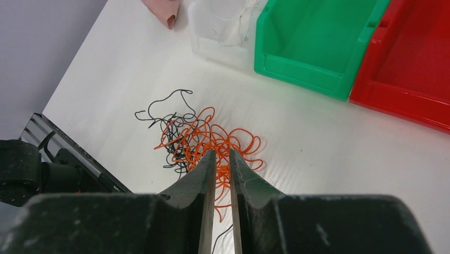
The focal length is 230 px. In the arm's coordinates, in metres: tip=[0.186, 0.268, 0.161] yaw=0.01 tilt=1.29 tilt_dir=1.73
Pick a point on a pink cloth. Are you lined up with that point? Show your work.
Pink cloth: pixel (167, 17)
Going straight down, the gripper lands at: (278, 181)
Offset right in the image ≈ -0.164 m
Offset up in the image ≈ 0.298 m
Image right, in the arm's axes = (cos(yaw), sin(yaw)) = (cos(0.01), sin(0.01)) = (1.000, 0.010)
Image up, in the arm's axes = (-sin(yaw), cos(yaw)) = (-0.010, 1.000)
Move = offset right × image right + offset up × image up = -0.164 × (1.000, 0.010) + 0.298 × (-0.010, 1.000) = (-0.167, 0.296) m
New position = tip + move = (0.186, 0.268) + (-0.167, 0.296) = (0.019, 0.564) m
Length of the move = √((-0.167)² + 0.296²) = 0.340 m
Lined up (within 0.02 m)? 0.340 ≥ 0.02, so no
